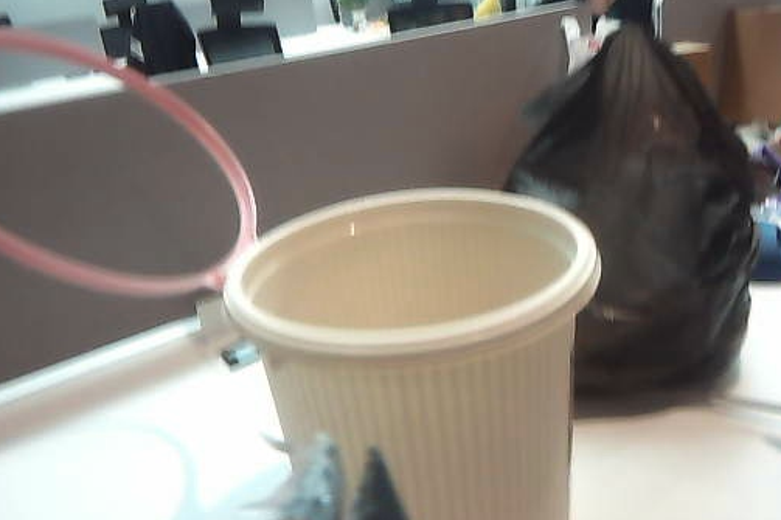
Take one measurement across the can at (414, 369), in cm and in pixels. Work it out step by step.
Physical size ≈ 19.2 cm
Opposite edges: (263, 353), (570, 387)
Size in pixels = √((570 - 263)² + (387 - 353)²) = 309 px
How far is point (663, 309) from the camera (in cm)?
64.1
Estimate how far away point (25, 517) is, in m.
0.660
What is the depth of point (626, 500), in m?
0.594
